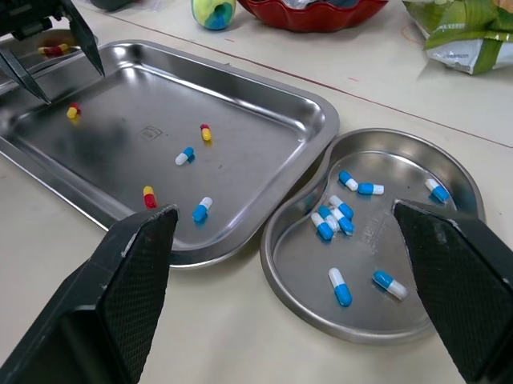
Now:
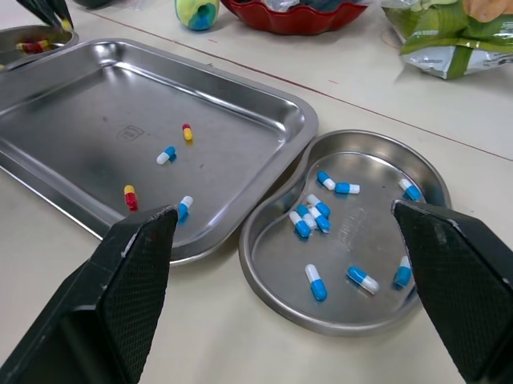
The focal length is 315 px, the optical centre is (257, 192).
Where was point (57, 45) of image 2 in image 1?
[76, 48]
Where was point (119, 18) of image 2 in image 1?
[137, 20]
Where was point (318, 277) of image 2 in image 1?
[342, 281]
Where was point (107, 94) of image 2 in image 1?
[126, 96]
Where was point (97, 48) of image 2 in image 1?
[115, 50]
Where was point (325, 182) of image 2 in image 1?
[348, 182]
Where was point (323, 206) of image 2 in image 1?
[346, 207]
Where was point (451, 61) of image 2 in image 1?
[478, 55]
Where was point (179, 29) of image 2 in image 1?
[196, 29]
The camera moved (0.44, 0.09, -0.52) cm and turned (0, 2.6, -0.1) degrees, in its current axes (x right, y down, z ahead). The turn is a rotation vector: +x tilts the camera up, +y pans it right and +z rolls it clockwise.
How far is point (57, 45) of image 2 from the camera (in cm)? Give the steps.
Same point in image 1: (76, 48)
Lens distortion: small
With the camera's turn undone = (76, 48) rotated by (0, -2.6, 0.1) degrees = (57, 44)
Parallax in y = 44 − 45 = -1 px, too small to triangulate
Estimated depth ≈ 41.4 cm
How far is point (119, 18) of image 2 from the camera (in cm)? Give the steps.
Same point in image 1: (137, 20)
Lens distortion: small
With the camera's turn undone = (137, 20) rotated by (0, -2.6, 0.1) degrees = (121, 17)
Parallax in x = 121 − 119 = 2 px, too small to triangulate
Estimated depth ≈ 48.7 cm
